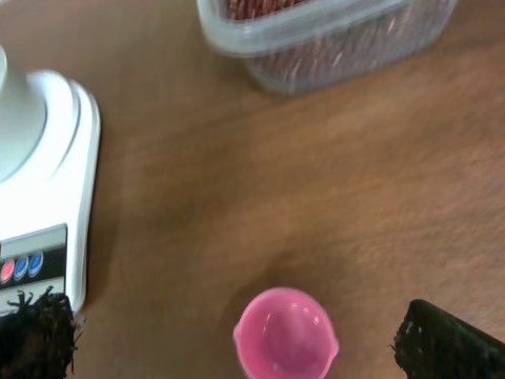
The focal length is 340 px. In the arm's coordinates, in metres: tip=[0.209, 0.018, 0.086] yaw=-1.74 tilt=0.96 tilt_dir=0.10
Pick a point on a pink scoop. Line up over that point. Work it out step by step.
Pink scoop: pixel (284, 336)
Spot straight below the gripper: (305, 337)
Error right in the image ~ -0.010 m
Error up in the image ~ 0.000 m
Image right, in the arm's axes = (cos(yaw), sin(yaw)) = (cos(-1.74), sin(-1.74)) = (-0.168, -0.986)
Image up, in the arm's axes = (-sin(yaw), cos(yaw)) = (0.986, -0.168)
Move = error right * image right + error up * image up = -0.010 * (-0.168, -0.986) + 0.000 * (0.986, -0.168) = (0.002, 0.010) m
New position = tip + move = (0.209, 0.018) + (0.002, 0.010) = (0.211, 0.028) m
Distance to move = sqrt(0.002**2 + 0.010**2) = 0.010 m
Lined up before the move (within 0.02 m)? 0.010 < 0.02, so yes
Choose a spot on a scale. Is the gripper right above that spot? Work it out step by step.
Scale: pixel (8, 248)
Spot straight below the gripper: (305, 337)
Error right in the image ~ -0.216 m
Error up in the image ~ 0.063 m
Image right, in the arm's axes = (cos(yaw), sin(yaw)) = (cos(-1.74), sin(-1.74)) = (-0.168, -0.986)
Image up, in the arm's axes = (-sin(yaw), cos(yaw)) = (0.986, -0.168)
Move = error right * image right + error up * image up = -0.216 * (-0.168, -0.986) + 0.063 * (0.986, -0.168) = (0.098, 0.202) m
New position = tip + move = (0.209, 0.018) + (0.098, 0.202) = (0.307, 0.220) m
Distance to move = sqrt(0.098**2 + 0.202**2) = 0.225 m
Lined up (within 0.02 m)? 0.225 >= 0.02, so no
